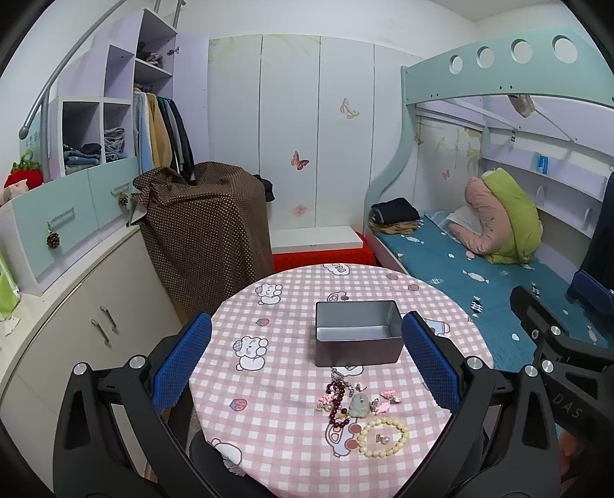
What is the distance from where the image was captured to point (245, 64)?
3.868 feet

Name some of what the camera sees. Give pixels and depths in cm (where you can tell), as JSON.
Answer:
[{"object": "cream bead bracelet", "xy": [404, 436]}, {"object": "pale jade pendant", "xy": [360, 404], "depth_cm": 27.5}, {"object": "checked bench", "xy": [276, 386], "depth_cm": 31.4}, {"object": "dark red bead string", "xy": [337, 400]}, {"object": "open grey tin", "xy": [358, 344], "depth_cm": 32.3}]

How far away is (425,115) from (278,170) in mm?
1192

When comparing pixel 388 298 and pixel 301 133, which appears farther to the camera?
pixel 301 133

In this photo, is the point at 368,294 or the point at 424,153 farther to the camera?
the point at 424,153

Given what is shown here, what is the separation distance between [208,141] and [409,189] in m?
1.505

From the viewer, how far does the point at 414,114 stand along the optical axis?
1.412 meters

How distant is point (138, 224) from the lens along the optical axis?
818 millimetres

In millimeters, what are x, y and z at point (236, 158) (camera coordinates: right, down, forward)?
(-476, -593, 1469)

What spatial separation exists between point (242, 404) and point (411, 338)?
0.300m

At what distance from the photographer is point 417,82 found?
114.1cm

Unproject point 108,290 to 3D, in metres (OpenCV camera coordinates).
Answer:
(-0.677, 0.152, 0.578)

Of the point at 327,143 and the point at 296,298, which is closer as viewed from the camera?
the point at 296,298

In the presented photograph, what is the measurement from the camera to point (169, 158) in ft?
3.400

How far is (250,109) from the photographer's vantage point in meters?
1.332

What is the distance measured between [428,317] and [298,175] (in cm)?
134.2

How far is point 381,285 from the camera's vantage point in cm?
55.1

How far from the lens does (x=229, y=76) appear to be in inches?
47.35
